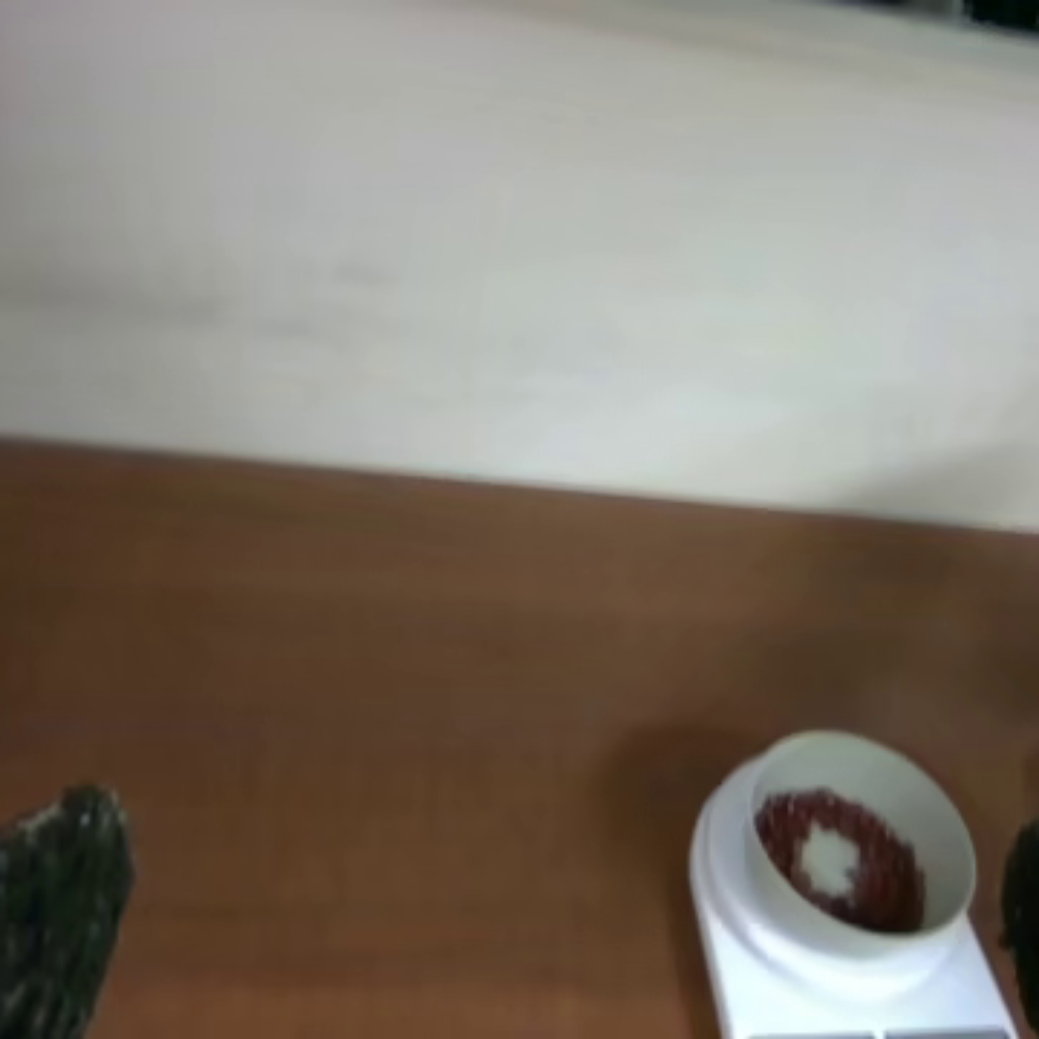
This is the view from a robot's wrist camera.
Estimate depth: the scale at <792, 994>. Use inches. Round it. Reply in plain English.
The depth of the scale at <792, 994> is 18 inches.
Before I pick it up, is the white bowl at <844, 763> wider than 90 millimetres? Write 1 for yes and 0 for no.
1
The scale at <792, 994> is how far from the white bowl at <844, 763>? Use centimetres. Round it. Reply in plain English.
The straight-line distance between the white bowl at <844, 763> and the scale at <792, 994> is 13 centimetres.
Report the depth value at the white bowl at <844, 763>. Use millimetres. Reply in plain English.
The estimated depth of the white bowl at <844, 763> from the camera is 530 millimetres.
